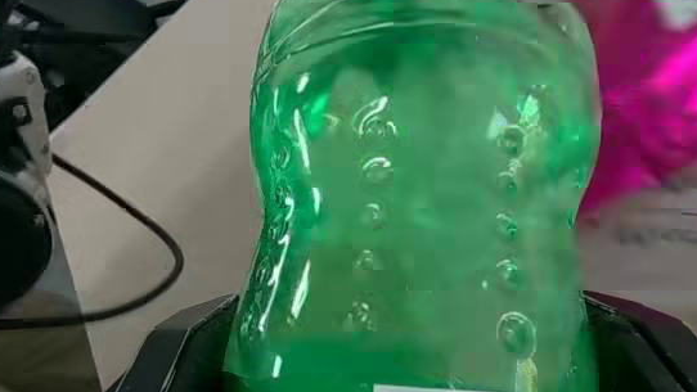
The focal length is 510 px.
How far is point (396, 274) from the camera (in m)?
0.064
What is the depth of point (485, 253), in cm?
6.6
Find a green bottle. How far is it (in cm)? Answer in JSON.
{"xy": [413, 378], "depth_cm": 6.0}
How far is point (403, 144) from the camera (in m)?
0.069
